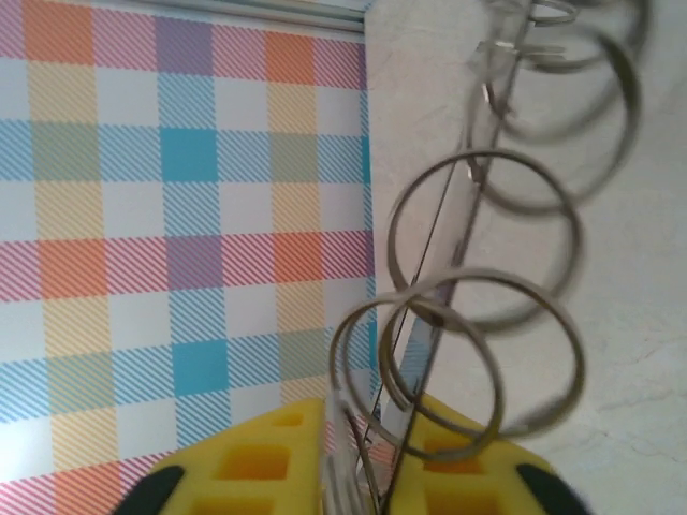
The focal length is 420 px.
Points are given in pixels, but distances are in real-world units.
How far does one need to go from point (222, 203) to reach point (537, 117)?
494 millimetres

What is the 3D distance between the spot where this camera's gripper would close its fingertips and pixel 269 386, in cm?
68.1

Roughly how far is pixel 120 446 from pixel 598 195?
72.7 cm

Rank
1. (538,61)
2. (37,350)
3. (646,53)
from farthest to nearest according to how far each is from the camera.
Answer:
(37,350) > (538,61) > (646,53)

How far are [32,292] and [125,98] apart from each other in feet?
1.063

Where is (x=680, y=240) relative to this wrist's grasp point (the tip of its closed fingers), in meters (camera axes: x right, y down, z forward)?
(0.225, -0.047, 0.184)

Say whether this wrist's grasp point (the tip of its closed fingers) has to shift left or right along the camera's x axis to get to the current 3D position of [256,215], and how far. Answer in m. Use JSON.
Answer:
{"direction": "left", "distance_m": 0.143}

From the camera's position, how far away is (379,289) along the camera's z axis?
0.716m

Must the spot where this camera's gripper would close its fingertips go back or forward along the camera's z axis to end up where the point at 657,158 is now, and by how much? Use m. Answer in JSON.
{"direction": "forward", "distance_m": 0.195}

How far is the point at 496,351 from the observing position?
44.9 cm

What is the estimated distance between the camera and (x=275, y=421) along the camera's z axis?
78 mm

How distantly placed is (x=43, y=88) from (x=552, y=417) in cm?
77.9

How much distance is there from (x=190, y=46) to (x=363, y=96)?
0.309 meters

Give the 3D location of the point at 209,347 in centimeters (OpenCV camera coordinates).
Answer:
(-21.4, 14.7, 70.0)

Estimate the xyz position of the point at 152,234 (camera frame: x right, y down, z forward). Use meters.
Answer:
(-0.295, -0.039, 0.668)

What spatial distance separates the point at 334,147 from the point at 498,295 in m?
0.443

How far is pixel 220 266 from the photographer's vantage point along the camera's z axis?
70.4cm

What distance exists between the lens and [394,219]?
0.653m

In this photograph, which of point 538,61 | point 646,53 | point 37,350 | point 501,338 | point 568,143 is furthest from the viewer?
point 37,350

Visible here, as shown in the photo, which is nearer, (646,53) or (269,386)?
(646,53)

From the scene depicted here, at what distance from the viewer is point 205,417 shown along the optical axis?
2.297 ft

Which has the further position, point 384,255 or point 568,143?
point 384,255

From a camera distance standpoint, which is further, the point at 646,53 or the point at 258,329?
the point at 258,329

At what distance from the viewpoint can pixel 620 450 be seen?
1.056 feet

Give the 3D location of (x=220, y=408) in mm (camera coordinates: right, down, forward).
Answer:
(-198, 252, 708)

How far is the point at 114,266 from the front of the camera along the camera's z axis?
651 millimetres

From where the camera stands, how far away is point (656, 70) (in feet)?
0.937
